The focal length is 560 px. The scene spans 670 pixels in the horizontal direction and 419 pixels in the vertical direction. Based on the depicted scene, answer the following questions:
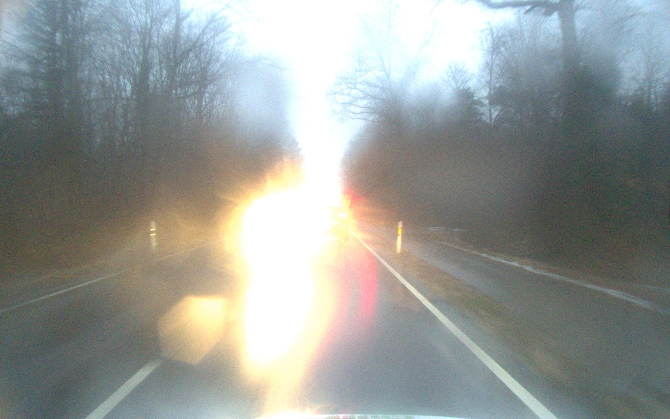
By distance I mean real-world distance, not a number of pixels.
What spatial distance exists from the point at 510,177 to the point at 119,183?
76.6 ft

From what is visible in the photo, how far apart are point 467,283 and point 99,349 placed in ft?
25.3

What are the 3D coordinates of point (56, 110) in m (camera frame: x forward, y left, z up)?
(28.96, 14.63, 4.70)

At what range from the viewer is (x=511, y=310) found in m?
8.51

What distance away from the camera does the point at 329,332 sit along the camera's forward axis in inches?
269

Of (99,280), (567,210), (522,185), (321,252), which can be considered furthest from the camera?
(522,185)

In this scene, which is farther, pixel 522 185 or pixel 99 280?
pixel 522 185

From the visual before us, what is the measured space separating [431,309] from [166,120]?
35.8 metres

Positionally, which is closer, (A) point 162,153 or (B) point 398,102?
(A) point 162,153

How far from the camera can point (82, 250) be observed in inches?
902

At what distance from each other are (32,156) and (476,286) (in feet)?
75.8

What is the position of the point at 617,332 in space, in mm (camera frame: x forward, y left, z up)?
(7369, -3627, -1578)

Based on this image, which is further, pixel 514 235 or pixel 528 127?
pixel 514 235

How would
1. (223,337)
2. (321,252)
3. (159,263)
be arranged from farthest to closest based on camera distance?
(321,252) → (159,263) → (223,337)

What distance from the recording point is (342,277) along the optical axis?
22920 mm

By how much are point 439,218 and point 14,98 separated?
3254 cm

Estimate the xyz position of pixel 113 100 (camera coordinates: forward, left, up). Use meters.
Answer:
(29.24, 11.79, 5.25)

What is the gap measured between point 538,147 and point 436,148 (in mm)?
29226

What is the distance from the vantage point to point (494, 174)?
33.9 meters

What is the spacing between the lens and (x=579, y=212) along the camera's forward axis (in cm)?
2119

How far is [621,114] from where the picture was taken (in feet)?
73.2

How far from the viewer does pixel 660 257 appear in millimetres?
15528

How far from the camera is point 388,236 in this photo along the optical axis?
1924 cm
